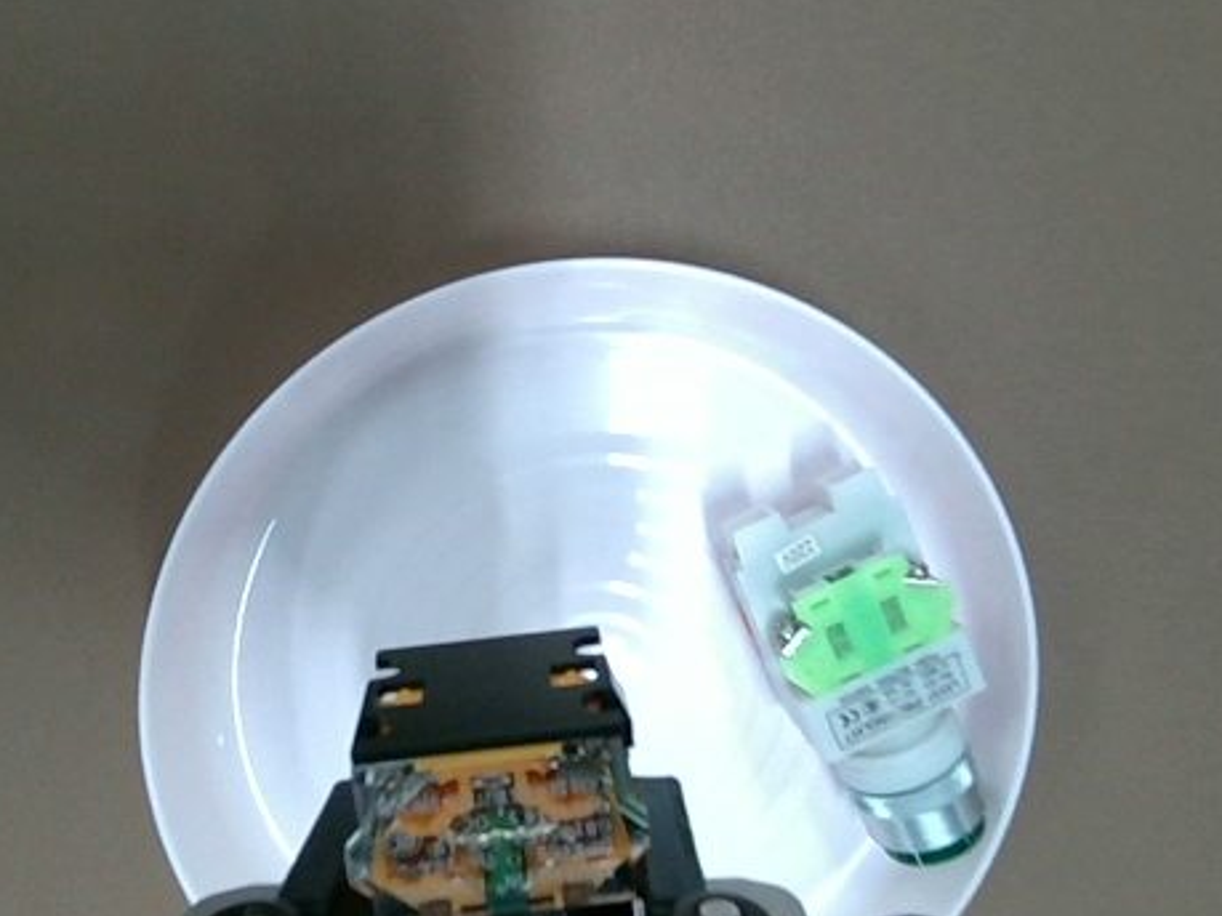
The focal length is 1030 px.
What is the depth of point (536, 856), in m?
0.12
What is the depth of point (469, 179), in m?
0.21
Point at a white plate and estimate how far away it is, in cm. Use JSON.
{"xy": [517, 454], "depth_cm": 21.6}
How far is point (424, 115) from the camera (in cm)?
20.6
